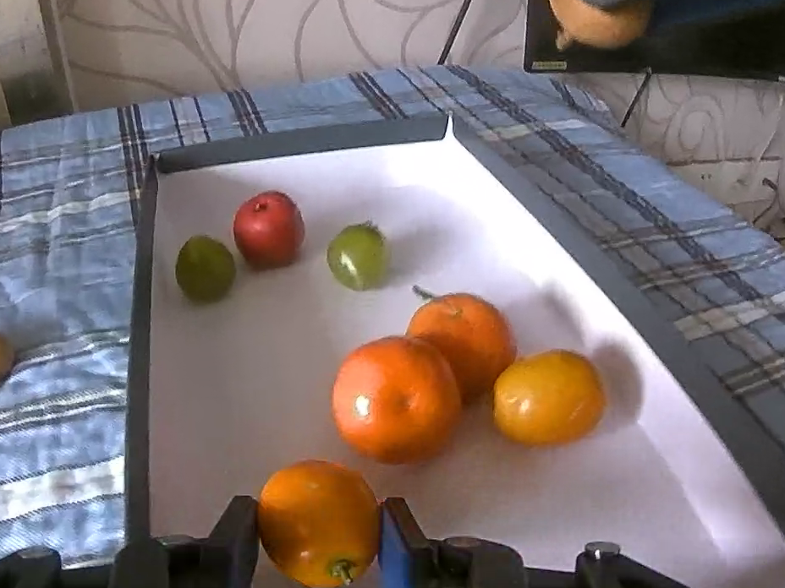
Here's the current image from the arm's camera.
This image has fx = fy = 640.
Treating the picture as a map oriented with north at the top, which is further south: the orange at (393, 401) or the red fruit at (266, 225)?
The orange
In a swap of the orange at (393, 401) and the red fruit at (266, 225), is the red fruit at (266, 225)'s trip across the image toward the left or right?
Right
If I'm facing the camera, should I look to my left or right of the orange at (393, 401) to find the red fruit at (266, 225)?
Right
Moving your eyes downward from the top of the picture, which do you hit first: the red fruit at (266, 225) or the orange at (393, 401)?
The red fruit
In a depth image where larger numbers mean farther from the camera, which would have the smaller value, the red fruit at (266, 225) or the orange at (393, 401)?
The orange
